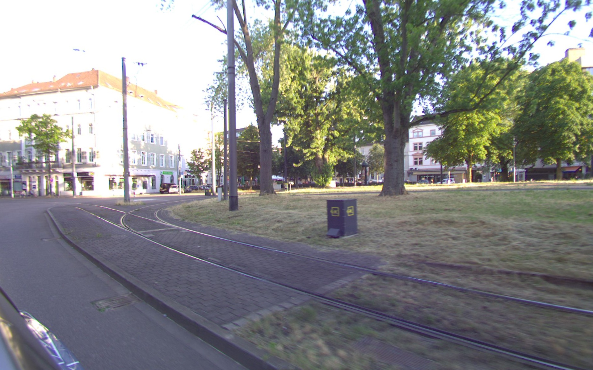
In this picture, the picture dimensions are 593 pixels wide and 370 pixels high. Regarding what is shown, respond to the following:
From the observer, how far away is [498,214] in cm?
849

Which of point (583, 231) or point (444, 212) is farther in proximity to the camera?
point (444, 212)

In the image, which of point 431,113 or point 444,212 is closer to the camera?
point 444,212

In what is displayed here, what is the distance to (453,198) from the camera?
12674mm

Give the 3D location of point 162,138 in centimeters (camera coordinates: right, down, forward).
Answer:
(-2711, -931, 6455)

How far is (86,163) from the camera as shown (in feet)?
163

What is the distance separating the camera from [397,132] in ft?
44.6

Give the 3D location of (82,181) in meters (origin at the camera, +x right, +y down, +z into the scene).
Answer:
(-34.78, -0.44, 51.06)

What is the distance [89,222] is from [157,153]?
5343cm

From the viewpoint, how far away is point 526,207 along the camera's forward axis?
377 inches

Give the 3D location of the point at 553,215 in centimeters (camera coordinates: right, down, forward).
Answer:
(677, 78, 798)

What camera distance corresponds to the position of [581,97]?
119ft

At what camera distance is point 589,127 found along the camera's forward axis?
1386 inches

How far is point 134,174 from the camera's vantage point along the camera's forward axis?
56.4 m

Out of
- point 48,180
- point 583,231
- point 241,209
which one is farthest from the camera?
point 48,180

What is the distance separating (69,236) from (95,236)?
111 cm

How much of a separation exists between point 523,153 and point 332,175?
31995 millimetres

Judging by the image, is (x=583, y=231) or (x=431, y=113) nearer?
(x=583, y=231)

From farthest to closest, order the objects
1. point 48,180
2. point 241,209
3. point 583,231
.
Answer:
point 48,180 → point 241,209 → point 583,231

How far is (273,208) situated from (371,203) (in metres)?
3.97

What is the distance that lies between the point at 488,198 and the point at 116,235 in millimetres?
13216

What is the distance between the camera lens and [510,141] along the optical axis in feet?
124

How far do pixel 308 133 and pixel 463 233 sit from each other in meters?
36.7
